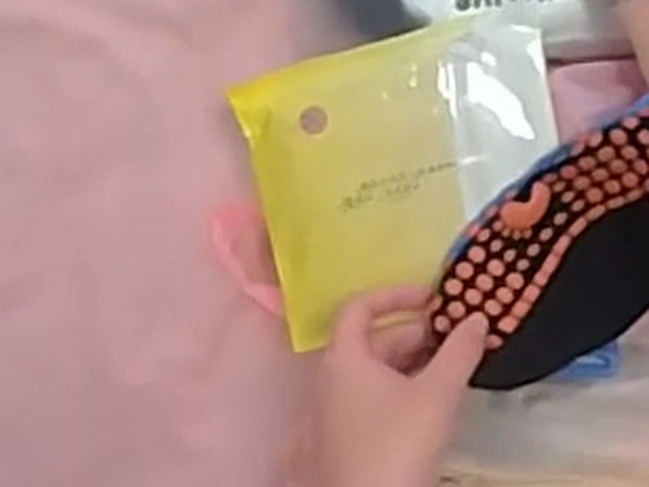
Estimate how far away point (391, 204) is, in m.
0.556
